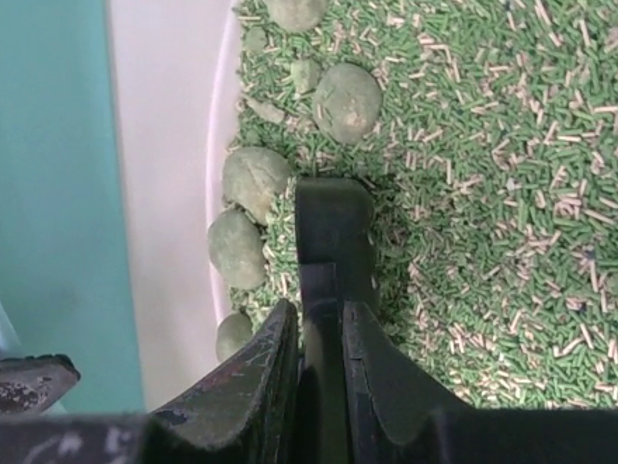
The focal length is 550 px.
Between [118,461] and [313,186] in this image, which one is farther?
[313,186]

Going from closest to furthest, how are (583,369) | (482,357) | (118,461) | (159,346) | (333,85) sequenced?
1. (118,461)
2. (583,369)
3. (482,357)
4. (333,85)
5. (159,346)

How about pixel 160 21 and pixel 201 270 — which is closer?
pixel 160 21

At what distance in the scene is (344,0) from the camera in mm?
231

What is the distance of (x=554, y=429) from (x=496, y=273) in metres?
0.167

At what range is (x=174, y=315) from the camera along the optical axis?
261 millimetres

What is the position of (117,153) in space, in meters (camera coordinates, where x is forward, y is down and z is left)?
(0.236, -0.033, 0.080)

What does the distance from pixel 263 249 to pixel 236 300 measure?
0.034 meters

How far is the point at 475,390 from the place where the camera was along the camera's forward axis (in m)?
0.204

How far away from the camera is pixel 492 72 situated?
7.68 inches

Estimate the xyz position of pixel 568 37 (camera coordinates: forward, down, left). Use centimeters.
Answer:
(17.5, -6.4, -8.5)

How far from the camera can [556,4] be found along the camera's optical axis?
178mm

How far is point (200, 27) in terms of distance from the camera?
0.837ft

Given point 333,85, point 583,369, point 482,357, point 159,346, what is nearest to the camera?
point 583,369

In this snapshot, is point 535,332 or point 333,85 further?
point 333,85

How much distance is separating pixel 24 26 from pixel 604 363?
225 mm

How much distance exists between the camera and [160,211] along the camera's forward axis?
0.831 ft

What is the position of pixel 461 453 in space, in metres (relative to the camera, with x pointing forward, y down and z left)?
(0.034, 0.014, -0.010)

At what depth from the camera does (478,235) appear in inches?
7.73

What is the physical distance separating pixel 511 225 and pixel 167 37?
0.167 metres

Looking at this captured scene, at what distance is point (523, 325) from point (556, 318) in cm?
1.2

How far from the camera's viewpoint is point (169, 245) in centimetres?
25.8

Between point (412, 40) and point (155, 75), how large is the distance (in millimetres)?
112
